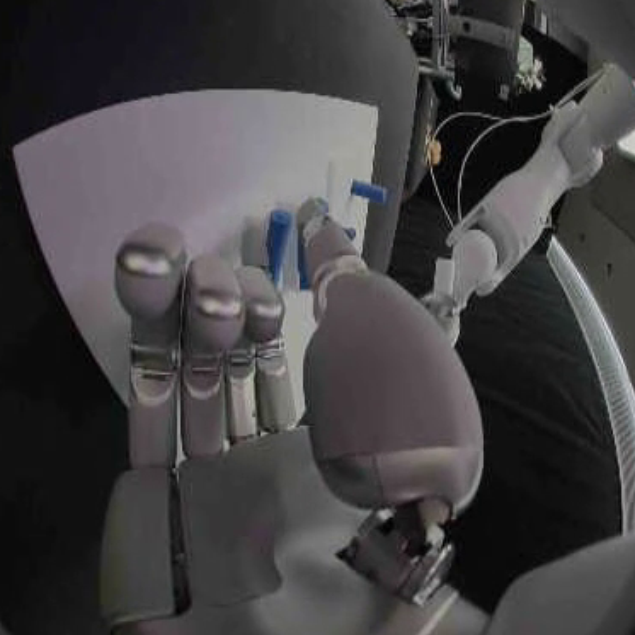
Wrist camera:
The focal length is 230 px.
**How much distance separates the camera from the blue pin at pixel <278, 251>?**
It's about 15.6 centimeters away.

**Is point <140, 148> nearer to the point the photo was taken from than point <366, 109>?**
yes

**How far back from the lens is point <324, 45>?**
The depth is 14.3 centimeters.

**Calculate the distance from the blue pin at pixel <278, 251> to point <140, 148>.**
The distance is about 10.2 centimeters.

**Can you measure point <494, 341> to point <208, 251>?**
My estimate is 151.2 centimeters.

